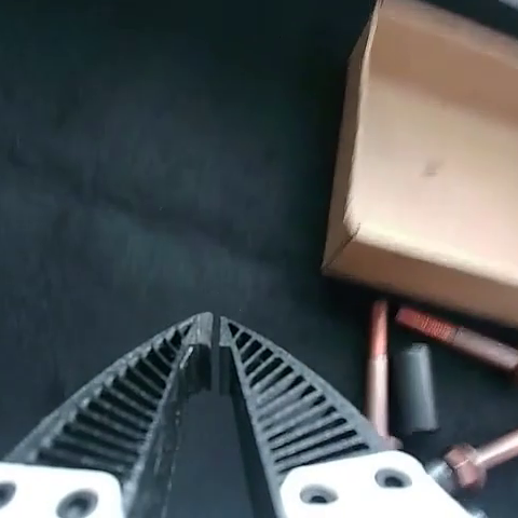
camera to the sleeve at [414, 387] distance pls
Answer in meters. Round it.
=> Roughly 0.20 meters from the viewpoint.
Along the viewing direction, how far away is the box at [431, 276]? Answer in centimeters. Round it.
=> Roughly 20 centimeters from the viewpoint.
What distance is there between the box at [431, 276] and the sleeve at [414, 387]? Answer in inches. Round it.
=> Approximately 2 inches.
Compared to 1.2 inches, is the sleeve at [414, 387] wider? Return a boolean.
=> False
